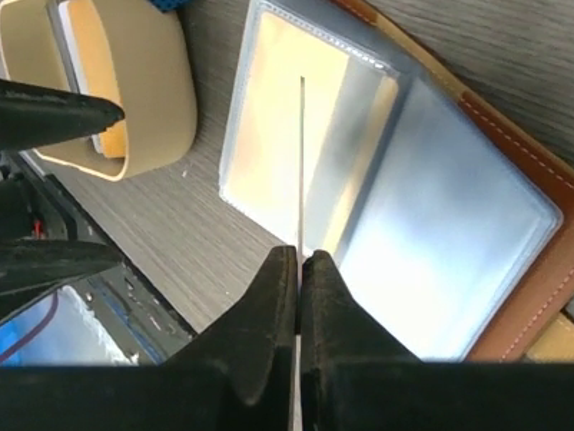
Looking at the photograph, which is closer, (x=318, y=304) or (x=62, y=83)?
(x=318, y=304)

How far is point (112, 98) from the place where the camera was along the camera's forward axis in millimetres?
329

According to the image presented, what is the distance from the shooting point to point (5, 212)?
1.942 feet

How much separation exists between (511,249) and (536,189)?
0.020 m

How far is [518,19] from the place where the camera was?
162 mm

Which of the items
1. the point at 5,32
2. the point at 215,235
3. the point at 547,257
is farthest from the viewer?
the point at 5,32

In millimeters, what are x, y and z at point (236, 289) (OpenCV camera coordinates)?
(-27, 41, 346)

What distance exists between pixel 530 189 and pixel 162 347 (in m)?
0.365

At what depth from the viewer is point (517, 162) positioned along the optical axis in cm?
16.8

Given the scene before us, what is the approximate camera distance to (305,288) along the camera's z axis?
0.380 feet

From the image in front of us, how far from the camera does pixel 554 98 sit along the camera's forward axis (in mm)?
161

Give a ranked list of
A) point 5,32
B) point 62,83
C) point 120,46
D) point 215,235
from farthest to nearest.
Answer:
point 62,83, point 5,32, point 215,235, point 120,46

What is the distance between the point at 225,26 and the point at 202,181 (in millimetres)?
93

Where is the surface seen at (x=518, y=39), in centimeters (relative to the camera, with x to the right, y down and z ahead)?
(6.3, -4.8, 16.3)

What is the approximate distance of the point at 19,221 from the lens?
599 mm

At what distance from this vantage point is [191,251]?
1.237 feet

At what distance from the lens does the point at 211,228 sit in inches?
13.65

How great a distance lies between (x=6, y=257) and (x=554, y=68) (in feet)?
0.566

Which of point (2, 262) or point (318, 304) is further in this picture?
point (2, 262)

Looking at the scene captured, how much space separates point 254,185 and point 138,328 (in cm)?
29.2

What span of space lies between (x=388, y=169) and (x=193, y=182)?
0.168 metres

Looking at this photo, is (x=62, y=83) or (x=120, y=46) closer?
(x=120, y=46)

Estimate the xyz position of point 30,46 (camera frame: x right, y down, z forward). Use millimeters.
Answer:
(-173, -115, 420)
